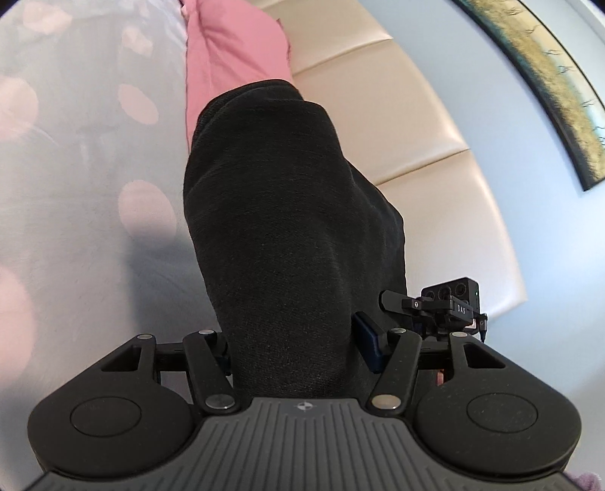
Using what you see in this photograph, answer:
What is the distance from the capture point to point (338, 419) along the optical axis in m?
0.055

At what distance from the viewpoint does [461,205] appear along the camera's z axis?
70.6cm

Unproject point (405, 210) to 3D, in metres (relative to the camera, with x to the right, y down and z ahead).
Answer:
(0.281, -0.117, 0.749)

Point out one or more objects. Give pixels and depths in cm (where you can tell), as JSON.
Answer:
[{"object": "cream padded headboard", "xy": [416, 132], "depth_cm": 74.2}, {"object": "black garment", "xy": [287, 227]}]

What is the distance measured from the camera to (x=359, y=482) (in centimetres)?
3.8

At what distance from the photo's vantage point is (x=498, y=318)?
70.2 cm

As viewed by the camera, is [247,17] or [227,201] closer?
[227,201]

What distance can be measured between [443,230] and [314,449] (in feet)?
2.558

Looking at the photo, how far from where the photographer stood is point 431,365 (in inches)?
3.37

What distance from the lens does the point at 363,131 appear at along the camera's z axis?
784 millimetres

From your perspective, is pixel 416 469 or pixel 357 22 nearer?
pixel 416 469

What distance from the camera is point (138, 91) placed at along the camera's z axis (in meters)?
0.239

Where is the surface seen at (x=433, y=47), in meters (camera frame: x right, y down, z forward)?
(0.496, -0.784, 0.786)

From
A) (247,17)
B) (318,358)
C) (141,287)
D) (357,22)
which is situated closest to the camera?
(318,358)

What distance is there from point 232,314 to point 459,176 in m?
0.805

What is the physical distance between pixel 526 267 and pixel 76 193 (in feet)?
3.331

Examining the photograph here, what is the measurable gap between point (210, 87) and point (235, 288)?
485 mm

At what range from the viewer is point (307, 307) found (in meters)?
0.108
